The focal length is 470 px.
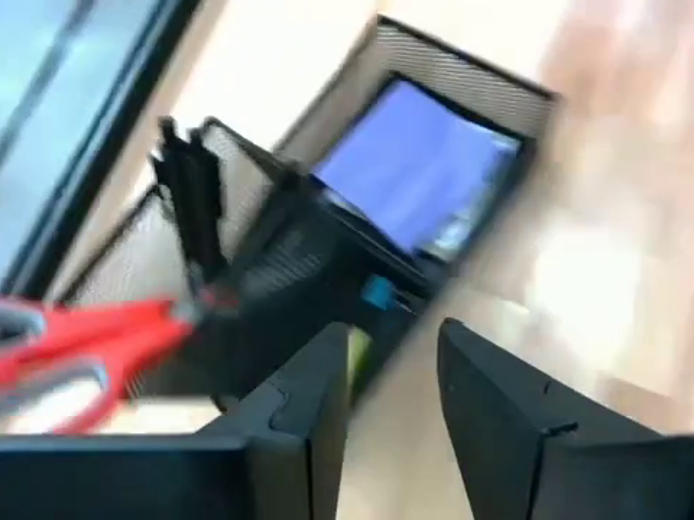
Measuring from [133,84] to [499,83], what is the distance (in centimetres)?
23.7

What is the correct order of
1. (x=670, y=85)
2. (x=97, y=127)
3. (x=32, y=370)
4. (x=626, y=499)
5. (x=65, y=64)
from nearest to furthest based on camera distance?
(x=626, y=499), (x=32, y=370), (x=670, y=85), (x=97, y=127), (x=65, y=64)

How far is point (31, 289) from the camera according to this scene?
296mm

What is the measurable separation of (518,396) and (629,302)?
18.5 centimetres

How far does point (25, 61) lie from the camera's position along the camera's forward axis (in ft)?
4.878

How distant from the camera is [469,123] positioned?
0.246 m

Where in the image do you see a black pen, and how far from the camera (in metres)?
[182, 195], 0.177 metres

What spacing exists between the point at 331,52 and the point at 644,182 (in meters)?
0.194

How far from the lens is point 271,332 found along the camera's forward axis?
0.214 metres

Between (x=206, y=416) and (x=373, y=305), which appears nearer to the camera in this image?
(x=373, y=305)

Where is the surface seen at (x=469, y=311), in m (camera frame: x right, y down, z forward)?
(0.061, 0.026, 0.234)

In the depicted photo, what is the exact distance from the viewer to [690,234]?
219 mm

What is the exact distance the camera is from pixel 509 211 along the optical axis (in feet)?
0.795

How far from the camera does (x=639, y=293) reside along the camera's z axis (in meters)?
0.217

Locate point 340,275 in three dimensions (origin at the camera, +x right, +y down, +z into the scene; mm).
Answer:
(-3, 7, 224)

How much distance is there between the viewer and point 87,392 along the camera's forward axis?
0.901ft

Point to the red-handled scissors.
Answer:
(29, 347)

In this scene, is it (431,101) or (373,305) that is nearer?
(373,305)

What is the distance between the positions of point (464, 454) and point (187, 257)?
139mm
